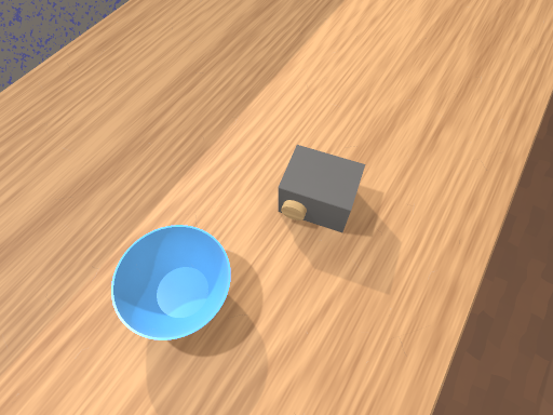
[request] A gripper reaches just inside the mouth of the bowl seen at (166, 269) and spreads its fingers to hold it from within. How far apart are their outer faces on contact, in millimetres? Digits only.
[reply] 83
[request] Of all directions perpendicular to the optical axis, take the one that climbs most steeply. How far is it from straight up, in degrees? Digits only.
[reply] 61
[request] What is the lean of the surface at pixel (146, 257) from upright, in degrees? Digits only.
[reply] 30
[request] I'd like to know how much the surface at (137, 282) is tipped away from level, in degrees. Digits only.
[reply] 56
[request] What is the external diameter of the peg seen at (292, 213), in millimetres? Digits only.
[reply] 21
